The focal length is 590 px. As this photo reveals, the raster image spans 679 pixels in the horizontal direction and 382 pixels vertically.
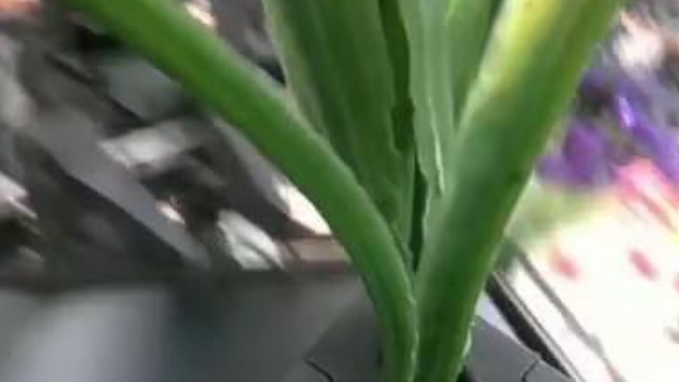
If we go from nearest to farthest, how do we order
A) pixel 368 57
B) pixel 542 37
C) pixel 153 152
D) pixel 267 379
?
pixel 542 37 < pixel 368 57 < pixel 153 152 < pixel 267 379

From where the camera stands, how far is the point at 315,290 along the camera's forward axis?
2.273 ft

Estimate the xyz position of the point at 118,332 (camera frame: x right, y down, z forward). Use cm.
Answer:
(-21.5, 13.8, 57.3)

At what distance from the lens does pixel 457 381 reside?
73 mm

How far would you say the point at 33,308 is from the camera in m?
0.579

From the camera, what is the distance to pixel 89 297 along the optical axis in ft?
1.993

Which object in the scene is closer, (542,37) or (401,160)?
(542,37)

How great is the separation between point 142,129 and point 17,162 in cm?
4.9

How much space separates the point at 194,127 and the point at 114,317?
396 millimetres

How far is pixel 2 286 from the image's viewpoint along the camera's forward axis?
0.596m

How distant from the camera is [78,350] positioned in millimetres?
545

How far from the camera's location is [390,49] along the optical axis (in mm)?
82

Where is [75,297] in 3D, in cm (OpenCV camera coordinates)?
(-27.0, 10.9, 60.3)

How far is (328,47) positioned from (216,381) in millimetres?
515

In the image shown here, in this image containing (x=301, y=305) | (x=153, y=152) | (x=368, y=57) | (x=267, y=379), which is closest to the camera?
(x=368, y=57)

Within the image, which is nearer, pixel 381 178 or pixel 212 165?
pixel 381 178

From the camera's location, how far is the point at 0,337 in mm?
541

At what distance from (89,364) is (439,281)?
539mm

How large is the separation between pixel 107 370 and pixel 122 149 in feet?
1.167

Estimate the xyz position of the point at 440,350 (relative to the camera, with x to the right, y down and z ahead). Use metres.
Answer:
(0.013, 0.021, 0.075)

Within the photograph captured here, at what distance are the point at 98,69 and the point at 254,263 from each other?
0.451 meters

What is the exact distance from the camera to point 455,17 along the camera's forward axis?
83 mm
